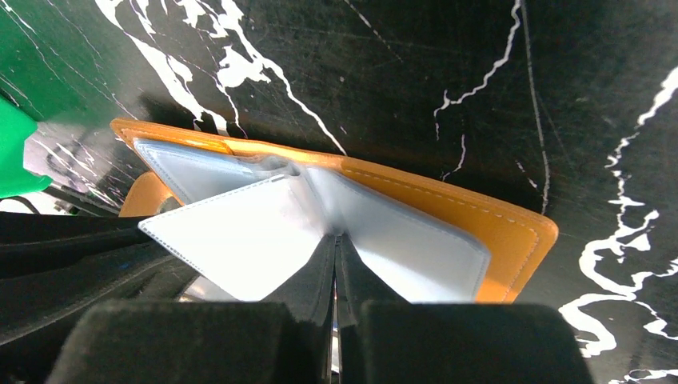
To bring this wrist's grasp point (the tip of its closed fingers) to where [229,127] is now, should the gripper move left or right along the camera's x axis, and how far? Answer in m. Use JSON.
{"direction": "left", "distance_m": 0.036}

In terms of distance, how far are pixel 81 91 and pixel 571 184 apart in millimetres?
181

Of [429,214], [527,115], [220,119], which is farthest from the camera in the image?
[220,119]

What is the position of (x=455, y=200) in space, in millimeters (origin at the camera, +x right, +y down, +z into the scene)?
(30, 1, 89)

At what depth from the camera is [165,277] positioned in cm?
13.4

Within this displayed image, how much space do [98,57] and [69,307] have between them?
8.2 centimetres

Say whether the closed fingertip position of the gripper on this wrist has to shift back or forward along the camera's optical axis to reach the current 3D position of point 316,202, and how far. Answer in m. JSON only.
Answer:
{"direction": "back", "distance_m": 0.029}

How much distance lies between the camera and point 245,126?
114mm

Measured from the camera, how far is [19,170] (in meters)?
0.204

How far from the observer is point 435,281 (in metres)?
0.114

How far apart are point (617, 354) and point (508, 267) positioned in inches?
3.14

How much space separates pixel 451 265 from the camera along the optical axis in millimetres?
103

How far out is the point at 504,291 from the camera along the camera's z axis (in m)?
0.108

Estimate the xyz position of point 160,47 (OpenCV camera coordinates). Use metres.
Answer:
(-0.052, -0.043, 0.099)

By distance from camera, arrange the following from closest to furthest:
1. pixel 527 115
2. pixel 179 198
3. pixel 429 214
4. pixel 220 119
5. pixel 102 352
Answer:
pixel 102 352 → pixel 527 115 → pixel 429 214 → pixel 220 119 → pixel 179 198

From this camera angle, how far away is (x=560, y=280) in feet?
0.355

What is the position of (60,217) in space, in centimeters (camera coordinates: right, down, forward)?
(-9.3, 0.7, 11.4)

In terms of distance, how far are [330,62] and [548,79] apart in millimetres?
43

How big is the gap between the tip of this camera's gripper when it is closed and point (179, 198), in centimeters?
7.2

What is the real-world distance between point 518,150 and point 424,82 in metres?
0.026

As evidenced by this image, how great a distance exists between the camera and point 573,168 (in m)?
0.073

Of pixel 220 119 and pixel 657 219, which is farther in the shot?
pixel 220 119

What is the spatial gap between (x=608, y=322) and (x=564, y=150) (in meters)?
0.083

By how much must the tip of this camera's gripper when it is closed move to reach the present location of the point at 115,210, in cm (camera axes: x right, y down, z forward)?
(-23.5, -0.4, 21.5)

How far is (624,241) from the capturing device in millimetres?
83

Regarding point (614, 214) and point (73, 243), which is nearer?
point (614, 214)

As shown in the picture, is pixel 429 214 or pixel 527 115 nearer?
pixel 527 115
